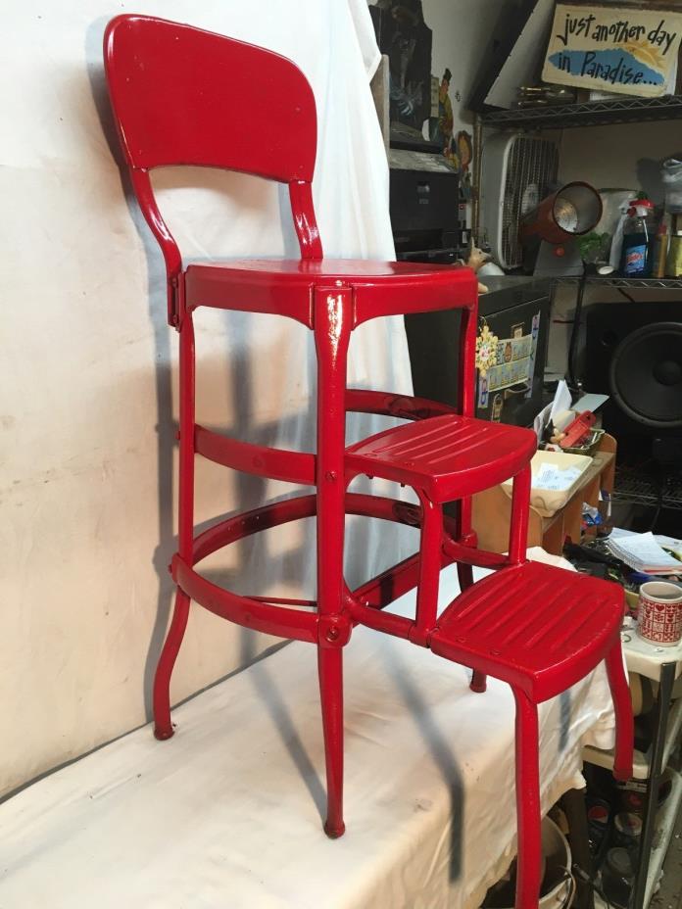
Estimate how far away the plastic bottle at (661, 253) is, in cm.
217.2
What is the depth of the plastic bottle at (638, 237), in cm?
219.5
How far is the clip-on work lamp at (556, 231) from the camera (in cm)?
224.6
